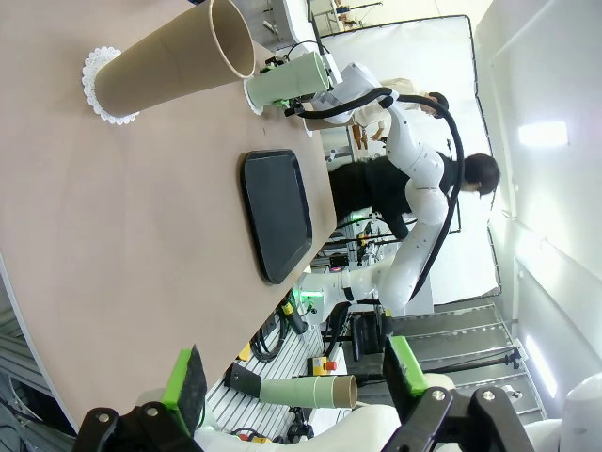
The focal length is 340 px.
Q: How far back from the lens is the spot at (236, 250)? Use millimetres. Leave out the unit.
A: 553
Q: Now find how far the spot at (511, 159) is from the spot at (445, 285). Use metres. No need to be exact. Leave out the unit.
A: 1.76
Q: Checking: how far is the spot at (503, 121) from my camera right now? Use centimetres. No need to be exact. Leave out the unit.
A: 351
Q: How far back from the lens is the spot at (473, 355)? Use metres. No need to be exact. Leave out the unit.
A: 3.77
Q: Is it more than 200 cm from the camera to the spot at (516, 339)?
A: Yes.
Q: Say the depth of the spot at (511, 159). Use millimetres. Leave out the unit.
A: 3555
